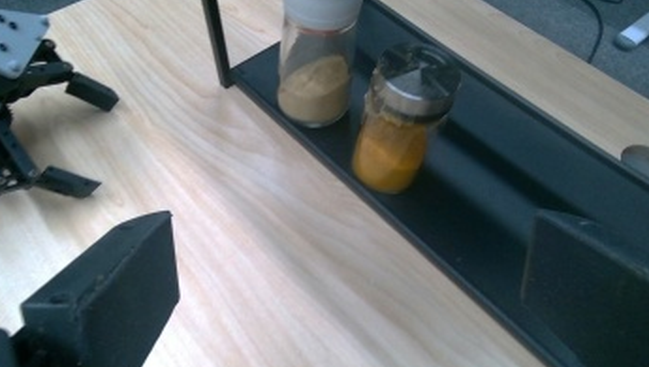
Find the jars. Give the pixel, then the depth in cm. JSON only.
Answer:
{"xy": [320, 51], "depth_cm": 32.4}

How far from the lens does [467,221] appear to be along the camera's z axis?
344mm

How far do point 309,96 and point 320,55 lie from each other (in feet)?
0.127

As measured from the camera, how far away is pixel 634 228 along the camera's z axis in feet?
1.153

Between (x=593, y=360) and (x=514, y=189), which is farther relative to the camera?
(x=514, y=189)

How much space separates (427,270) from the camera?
32.8 cm

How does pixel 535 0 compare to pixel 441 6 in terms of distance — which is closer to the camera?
pixel 441 6

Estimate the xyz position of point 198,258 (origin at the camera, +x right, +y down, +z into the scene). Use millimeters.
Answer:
(-100, 60, 319)

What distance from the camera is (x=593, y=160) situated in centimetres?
39.0

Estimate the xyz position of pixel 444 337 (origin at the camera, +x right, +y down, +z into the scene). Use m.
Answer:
(0.088, 0.114, 0.299)

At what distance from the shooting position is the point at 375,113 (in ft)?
0.972

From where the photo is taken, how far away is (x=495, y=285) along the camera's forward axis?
1.030ft

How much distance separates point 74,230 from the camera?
1.065 feet

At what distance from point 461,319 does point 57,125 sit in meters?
0.397

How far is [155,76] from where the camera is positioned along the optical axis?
0.425 metres

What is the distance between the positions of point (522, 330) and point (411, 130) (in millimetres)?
164

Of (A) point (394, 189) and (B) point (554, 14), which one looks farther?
(B) point (554, 14)

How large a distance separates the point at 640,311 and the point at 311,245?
273 millimetres
